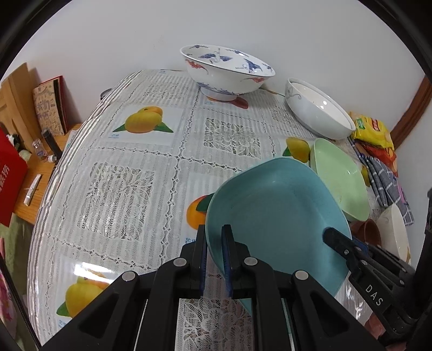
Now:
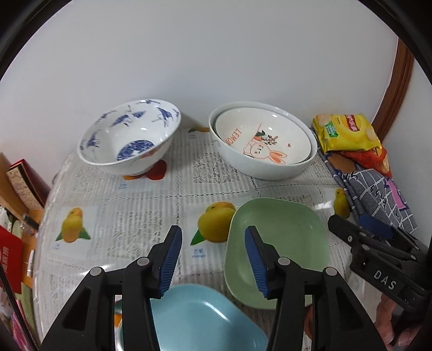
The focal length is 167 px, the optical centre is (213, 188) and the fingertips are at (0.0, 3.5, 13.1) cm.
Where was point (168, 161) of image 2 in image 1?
[247, 100]
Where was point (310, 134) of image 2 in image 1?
[350, 120]
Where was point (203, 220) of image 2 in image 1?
[289, 142]
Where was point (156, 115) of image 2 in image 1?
[241, 65]
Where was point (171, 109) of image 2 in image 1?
[260, 63]
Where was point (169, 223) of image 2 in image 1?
[263, 137]
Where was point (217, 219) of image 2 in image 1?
[298, 145]
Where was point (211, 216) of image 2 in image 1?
[294, 142]
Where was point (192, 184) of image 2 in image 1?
[272, 120]
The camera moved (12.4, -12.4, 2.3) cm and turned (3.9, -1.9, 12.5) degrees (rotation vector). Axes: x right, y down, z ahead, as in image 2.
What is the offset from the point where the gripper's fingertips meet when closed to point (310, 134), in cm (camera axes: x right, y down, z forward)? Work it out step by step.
Same point in image 1: (350, 120)
Lens distortion: too large to triangulate
Depth ~ 26.2 cm
Right of the camera ~ 18.2 cm
Down from the camera ~ -10.0 cm
Offset = (right, down, depth) - fingertips = (18.2, -10.0, 26.2) - (0.0, 3.5, 13.1) = (18.2, -13.5, 13.1) cm
Between the fingers? no
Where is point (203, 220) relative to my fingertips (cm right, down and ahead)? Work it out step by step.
Same point in image 1: (289, 142)
Lens distortion: too large to triangulate
Depth ~ 21.6 cm
Right of the camera ~ -1.3 cm
Down from the camera ~ 4.3 cm
Offset = (right, down, depth) - fingertips = (-1.3, 4.3, 21.6) - (0.0, 3.5, 13.1) = (-1.3, 0.8, 8.5) cm
Between the fingers? no
